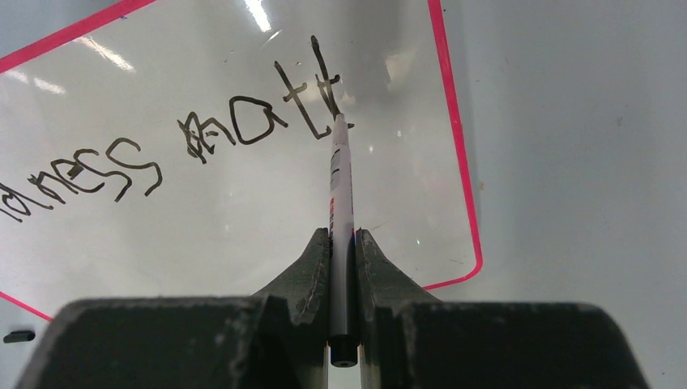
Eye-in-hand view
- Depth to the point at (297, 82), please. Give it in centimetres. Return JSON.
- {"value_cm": 19.4}
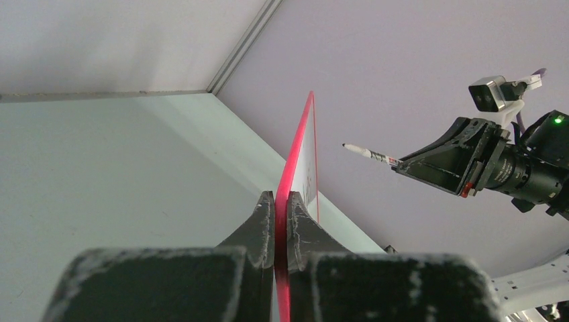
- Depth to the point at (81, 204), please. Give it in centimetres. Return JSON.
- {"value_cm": 33.4}
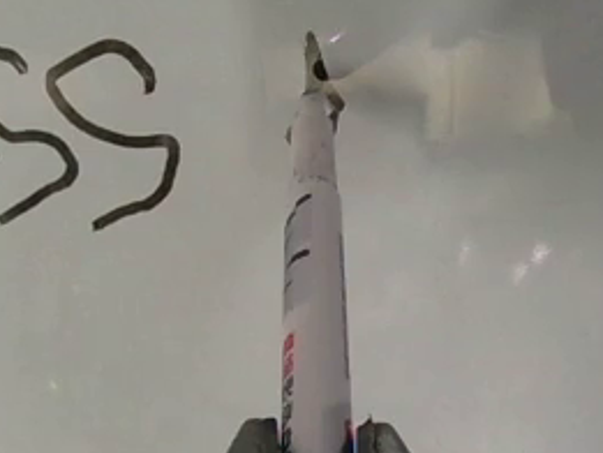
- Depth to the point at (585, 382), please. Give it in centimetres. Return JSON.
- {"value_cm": 23.2}
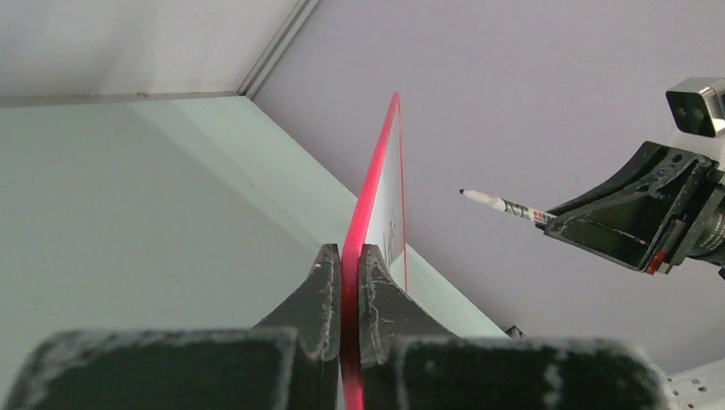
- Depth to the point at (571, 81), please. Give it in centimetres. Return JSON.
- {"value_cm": 74.4}
